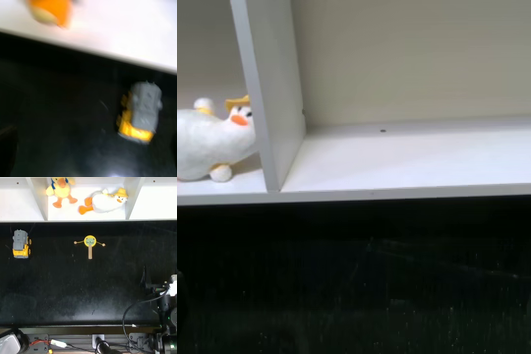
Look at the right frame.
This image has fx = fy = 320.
> if the hand moves 10 centimetres straight ahead, does it still fall short of the white plush duck seen at column 205, row 142
Yes
> Tell me the gap between the fingertips and the white divider seen at column 269, row 93. Write numbers in words.
Twenty-three centimetres
> What's the left-right separation from the fingertips to the white plush duck seen at column 205, row 142? Write numbers in words.
Fourteen centimetres to the left
